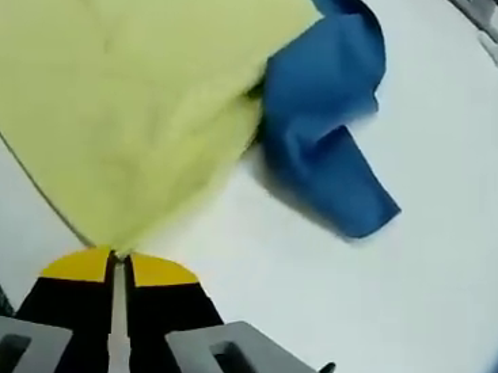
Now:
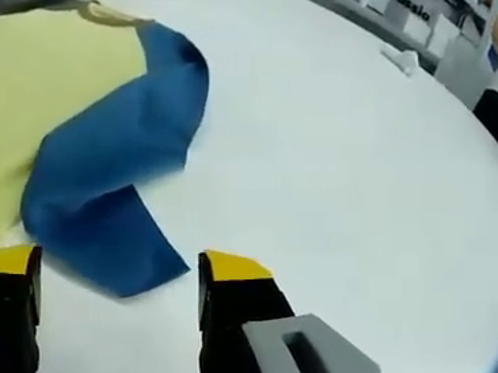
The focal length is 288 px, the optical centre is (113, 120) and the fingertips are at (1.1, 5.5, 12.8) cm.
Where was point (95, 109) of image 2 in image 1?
[305, 42]
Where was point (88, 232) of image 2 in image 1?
[318, 167]
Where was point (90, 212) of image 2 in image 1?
[320, 147]
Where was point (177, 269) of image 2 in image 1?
[392, 211]
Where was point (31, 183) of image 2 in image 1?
[269, 112]
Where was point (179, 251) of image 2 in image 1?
[390, 194]
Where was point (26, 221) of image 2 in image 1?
[277, 152]
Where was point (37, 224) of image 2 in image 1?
[292, 153]
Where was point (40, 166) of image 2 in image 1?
[271, 94]
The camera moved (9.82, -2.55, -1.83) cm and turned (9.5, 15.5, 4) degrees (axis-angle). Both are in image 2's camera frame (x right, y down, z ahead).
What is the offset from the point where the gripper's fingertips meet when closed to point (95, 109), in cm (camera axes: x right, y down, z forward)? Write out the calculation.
Same point in image 1: (305, 42)
Lens distortion: too large to triangulate
Depth ≈ 22.6 cm
Right of the camera = (x - centre x) × depth / focal length = (95 - 113) × 22.6 / 288 = -1.4 cm
Down from the camera = (y - centre y) × depth / focal length = (109 - 120) × 22.6 / 288 = -0.9 cm
Offset = (right, down, depth) - fingertips = (-1.4, -0.9, 22.6) - (1.1, 5.5, 12.8) = (-2.5, -6.4, 9.8) cm
Would the fingertips close on that exact spot? no
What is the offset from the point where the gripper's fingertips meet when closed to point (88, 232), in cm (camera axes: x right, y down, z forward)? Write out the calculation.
Same point in image 1: (318, 167)
Lens distortion: too large to triangulate
Depth ≈ 16.9 cm
Right of the camera ≈ -1.5 cm
Down from the camera ≈ 7.0 cm
Offset = (right, down, depth) - fingertips = (-1.5, 7.0, 16.9) - (1.1, 5.5, 12.8) = (-2.6, 1.5, 4.1) cm
Would the fingertips close on that exact spot? no
